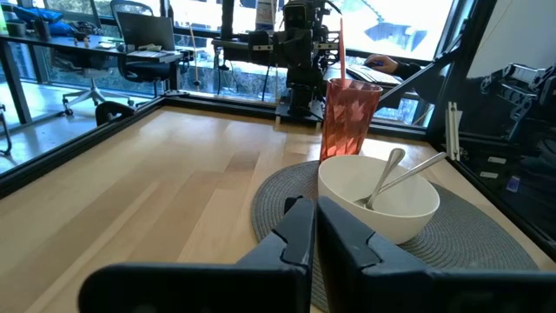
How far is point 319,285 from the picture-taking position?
285 mm

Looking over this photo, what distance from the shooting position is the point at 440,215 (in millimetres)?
427

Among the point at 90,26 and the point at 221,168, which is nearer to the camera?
the point at 221,168

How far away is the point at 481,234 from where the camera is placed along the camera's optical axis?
0.393 metres

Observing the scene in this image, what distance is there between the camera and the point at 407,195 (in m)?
0.399

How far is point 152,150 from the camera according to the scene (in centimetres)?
50.7

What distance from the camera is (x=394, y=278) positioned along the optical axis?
0.044 m

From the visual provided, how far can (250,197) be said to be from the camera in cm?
41.4

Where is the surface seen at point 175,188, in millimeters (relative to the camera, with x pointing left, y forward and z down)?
(155, 411, 43)

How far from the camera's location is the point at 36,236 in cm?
29.7

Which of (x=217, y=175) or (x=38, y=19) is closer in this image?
(x=217, y=175)

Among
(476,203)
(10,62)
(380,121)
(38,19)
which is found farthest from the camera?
(10,62)

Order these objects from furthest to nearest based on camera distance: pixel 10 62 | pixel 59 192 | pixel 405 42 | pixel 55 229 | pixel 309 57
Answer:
pixel 405 42 → pixel 10 62 → pixel 309 57 → pixel 59 192 → pixel 55 229

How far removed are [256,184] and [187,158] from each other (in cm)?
14.2

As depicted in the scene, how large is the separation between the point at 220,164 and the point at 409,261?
453mm

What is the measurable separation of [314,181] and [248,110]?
1.106 ft

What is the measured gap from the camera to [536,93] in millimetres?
627

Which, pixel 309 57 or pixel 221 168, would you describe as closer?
pixel 221 168

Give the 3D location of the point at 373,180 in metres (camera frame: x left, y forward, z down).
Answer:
(-0.147, 0.442, 0.034)

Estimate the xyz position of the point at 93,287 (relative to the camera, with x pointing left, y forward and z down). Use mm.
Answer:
(24, 35, 16)

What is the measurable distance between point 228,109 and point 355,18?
2620 mm

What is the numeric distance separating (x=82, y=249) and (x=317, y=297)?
0.246 meters

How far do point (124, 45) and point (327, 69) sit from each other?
1816mm
